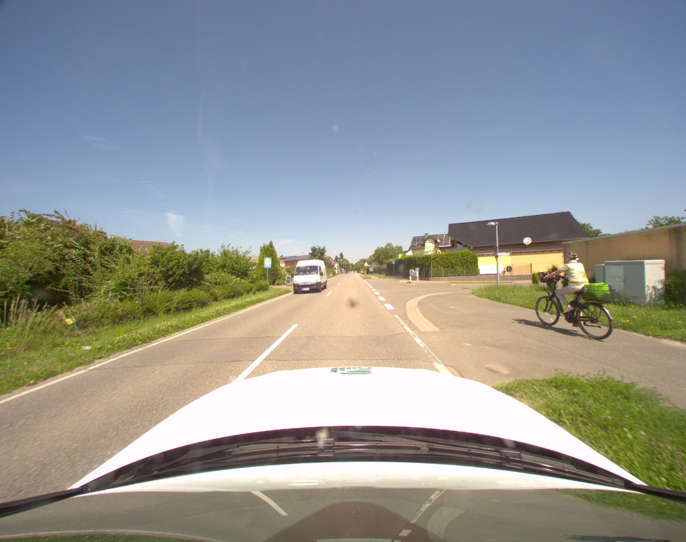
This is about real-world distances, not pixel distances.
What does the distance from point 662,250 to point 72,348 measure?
53.8ft

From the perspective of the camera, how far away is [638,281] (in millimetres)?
8424

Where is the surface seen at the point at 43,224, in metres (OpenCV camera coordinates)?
(-11.27, -1.63, 9.51)

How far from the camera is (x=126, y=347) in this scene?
5667mm

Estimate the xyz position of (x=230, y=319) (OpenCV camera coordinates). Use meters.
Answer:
(-3.99, 1.68, 8.77)

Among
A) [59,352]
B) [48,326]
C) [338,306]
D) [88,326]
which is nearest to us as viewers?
[59,352]

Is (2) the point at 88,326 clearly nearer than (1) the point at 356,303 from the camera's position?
Yes

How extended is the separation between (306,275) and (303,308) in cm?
876

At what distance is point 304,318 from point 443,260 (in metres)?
26.1

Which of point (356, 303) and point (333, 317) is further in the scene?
point (356, 303)

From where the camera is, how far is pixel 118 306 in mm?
7821

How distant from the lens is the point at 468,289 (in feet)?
62.4

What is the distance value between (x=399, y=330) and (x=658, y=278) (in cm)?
883

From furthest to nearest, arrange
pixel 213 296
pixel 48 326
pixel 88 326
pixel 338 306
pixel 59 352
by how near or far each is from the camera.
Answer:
pixel 213 296
pixel 338 306
pixel 88 326
pixel 48 326
pixel 59 352

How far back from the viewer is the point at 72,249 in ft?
31.7

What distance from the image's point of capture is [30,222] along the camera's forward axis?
28.3ft

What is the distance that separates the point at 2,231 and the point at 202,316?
6.57 m

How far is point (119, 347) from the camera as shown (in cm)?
560

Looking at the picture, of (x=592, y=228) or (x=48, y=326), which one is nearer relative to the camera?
(x=48, y=326)

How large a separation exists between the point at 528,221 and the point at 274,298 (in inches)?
1429

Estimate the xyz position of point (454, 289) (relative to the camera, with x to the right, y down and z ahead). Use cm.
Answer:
(792, 146, 1910)

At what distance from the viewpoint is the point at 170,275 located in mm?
11150

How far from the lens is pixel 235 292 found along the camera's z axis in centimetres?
1510
